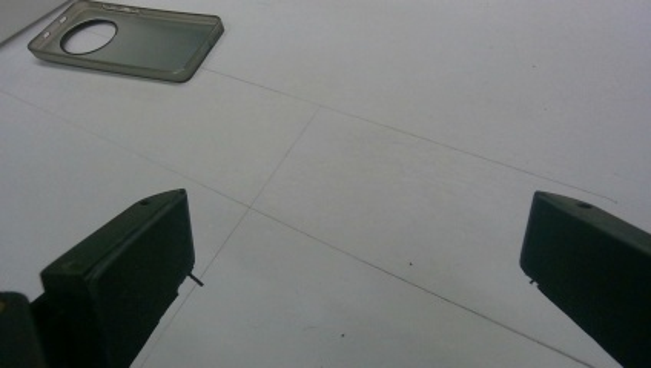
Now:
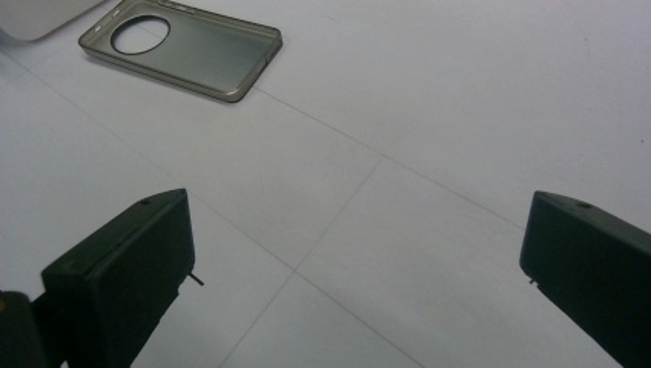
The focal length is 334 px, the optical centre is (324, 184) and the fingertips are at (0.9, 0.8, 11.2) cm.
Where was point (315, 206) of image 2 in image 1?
[263, 153]
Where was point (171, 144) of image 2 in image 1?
[127, 124]
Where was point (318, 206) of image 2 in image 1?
[266, 153]
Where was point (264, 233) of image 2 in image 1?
[220, 182]
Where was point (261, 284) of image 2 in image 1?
[221, 222]
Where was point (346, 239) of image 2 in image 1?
[293, 176]
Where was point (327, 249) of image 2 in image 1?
[277, 185]
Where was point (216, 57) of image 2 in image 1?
[163, 46]
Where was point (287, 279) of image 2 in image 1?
[244, 215]
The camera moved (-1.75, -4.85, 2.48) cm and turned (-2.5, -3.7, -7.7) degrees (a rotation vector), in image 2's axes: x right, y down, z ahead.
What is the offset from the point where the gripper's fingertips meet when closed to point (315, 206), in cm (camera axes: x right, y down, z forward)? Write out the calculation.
Match in image 1: (263, 153)
Lens distortion: small
Corrected for the turn = (263, 153) rotated by (2.5, 3.7, 7.7) degrees = (290, 132)
Parallax in y = 132 - 206 = -74 px
Pixels from centre = 132 - 184 = -52 px
Depth = (focal length × move down - pixels from centre × move ahead) / parallax = (334 × (-4.85) - (-52) × 2.48) / (-74) = (-1619.9 - (-128.96)) / (-74) = -1490.94 / (-74) = 20.1 cm
Right of the camera = (x - centre x) × depth / focal length = (315 - 324) × 20.1 / 334 = -0.5 cm
Down from the camera = (y - centre y) × depth / focal length = (206 - 184) × 20.1 / 334 = 1.3 cm
Offset = (right, down, depth) - fingertips = (-0.5, 1.3, 20.1) - (0.9, 0.8, 11.2) = (-1.4, 0.5, 8.9) cm
Between the fingers? no
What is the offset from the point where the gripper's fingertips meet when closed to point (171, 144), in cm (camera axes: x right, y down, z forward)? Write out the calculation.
Match in image 1: (127, 124)
Lens distortion: small
Corrected for the turn = (127, 124) rotated by (2.5, 3.7, 7.7) degrees = (164, 87)
Parallax in y = 87 - 144 = -57 px
Pixels from centre = 87 - 184 = -97 px
Depth = (focal length × move down - pixels from centre × move ahead) / parallax = (334 × (-4.85) - (-97) × 2.48) / (-57) = (-1619.9 - (-240.56)) / (-57) = -1379.34 / (-57) = 24.2 cm
Right of the camera = (x - centre x) × depth / focal length = (171 - 324) × 24.2 / 334 = -11.1 cm
Down from the camera = (y - centre y) × depth / focal length = (144 - 184) × 24.2 / 334 = -2.9 cm
Offset = (right, down, depth) - fingertips = (-11.1, -2.9, 24.2) - (0.9, 0.8, 11.2) = (-12.0, -3.7, 13.0) cm
Between the fingers? no
